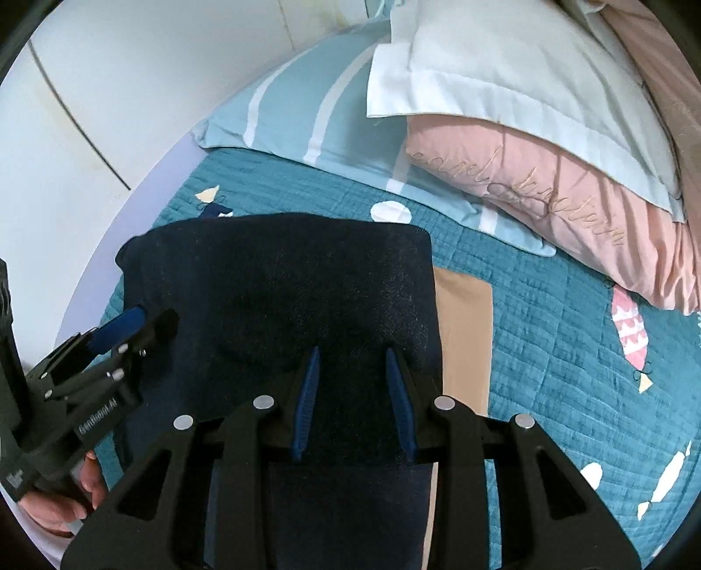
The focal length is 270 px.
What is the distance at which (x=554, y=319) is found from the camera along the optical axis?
0.676ft

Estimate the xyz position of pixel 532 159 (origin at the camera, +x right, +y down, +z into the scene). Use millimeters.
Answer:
(149, -103, 166)

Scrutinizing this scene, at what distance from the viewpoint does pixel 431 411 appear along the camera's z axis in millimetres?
74

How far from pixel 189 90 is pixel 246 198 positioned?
21.7cm

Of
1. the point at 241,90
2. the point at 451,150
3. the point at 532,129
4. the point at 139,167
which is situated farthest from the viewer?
the point at 241,90

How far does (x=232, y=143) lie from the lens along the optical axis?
13.16 inches

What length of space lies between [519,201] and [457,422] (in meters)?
0.216

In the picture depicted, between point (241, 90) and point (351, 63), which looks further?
point (241, 90)

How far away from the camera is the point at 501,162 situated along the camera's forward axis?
0.595 feet

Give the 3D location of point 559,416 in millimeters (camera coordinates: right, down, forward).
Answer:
(192, 120, 171)

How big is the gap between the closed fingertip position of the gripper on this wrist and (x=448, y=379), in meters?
0.065

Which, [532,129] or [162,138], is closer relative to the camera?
[532,129]

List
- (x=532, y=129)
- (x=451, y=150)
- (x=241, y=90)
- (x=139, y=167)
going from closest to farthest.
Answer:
(x=532, y=129) < (x=451, y=150) < (x=139, y=167) < (x=241, y=90)

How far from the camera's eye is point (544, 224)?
202 millimetres

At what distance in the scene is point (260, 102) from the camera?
11.47 inches

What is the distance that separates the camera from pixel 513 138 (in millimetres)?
163

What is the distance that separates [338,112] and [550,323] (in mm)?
327

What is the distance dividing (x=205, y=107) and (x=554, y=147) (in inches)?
18.08

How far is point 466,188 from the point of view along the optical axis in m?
0.229

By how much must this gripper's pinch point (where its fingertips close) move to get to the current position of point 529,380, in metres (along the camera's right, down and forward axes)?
(0.159, 0.048, 0.062)

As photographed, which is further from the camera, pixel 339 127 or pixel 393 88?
pixel 339 127

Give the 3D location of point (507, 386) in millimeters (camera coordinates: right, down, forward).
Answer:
(136, 87, 194)

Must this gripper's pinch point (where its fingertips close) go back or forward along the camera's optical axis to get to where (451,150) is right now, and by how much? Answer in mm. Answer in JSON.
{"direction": "forward", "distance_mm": 66}

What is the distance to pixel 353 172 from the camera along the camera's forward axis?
0.968 ft

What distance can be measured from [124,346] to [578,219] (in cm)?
36.6

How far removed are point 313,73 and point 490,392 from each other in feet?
1.403

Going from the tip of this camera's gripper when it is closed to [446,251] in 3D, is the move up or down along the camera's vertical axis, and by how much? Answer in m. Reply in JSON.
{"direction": "up", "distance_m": 0.071}
